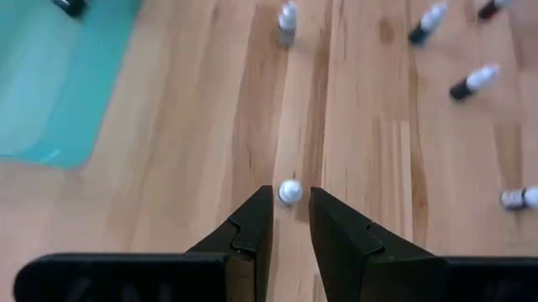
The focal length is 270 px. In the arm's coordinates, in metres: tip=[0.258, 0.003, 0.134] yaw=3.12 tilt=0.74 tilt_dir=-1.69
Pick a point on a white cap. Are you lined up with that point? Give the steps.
White cap: pixel (290, 191)
Spot straight below the gripper: (270, 233)
Error right in the picture ≈ 0.012 m
Error up in the picture ≈ 0.026 m
Picture right, in the arm's axes = (cos(yaw), sin(yaw)) = (cos(3.12), sin(3.12)) = (-1.000, 0.022)
Picture up, in the arm's axes = (-sin(yaw), cos(yaw)) = (-0.022, -1.000)
Move = error right * picture right + error up * picture up = 0.012 * (-1.000, 0.022) + 0.026 * (-0.022, -1.000) = (-0.013, -0.026) m
Goal = tip + move = (0.258, 0.003) + (-0.013, -0.026) = (0.245, -0.023) m
Length of the move = sqrt((-0.013)^2 + (-0.026)^2) = 0.029 m
Lined up (within 0.02 m)? 0.029 >= 0.02, so no
